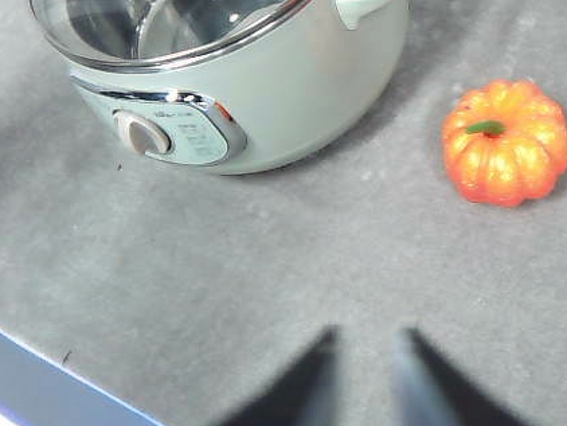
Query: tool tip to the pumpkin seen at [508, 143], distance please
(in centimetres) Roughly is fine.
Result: Something like 26 cm.
